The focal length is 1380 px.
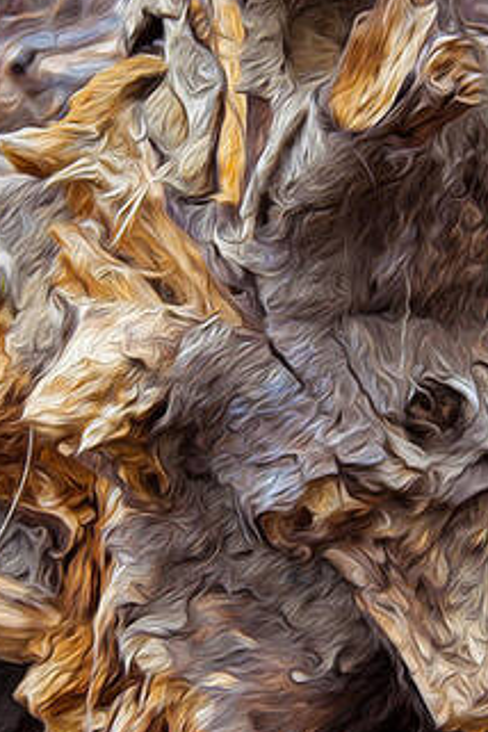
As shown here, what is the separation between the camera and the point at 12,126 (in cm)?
221

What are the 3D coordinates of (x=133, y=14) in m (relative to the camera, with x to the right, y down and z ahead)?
(-0.14, -0.44, 1.72)

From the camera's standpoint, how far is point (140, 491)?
168 cm

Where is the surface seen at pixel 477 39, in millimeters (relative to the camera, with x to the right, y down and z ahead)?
(298, -416, 1745)

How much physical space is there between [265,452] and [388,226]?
311mm

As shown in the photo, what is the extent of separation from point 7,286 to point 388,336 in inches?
19.1

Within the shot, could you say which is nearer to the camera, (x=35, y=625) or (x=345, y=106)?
(x=345, y=106)

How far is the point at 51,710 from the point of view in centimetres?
188

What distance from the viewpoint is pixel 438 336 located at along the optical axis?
175 centimetres

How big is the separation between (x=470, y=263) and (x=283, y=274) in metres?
0.27

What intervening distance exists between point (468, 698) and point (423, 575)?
0.51ft

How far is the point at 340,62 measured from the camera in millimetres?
1526

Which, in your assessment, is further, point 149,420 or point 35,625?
point 35,625

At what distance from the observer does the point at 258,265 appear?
1.64 meters

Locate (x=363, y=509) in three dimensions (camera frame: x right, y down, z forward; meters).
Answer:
(0.14, 0.17, 1.68)

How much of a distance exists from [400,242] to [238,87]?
0.28 m

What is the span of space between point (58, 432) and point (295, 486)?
0.29 metres

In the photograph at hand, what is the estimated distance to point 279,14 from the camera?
153cm

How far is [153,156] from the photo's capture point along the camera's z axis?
170 cm

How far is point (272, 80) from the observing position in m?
1.56
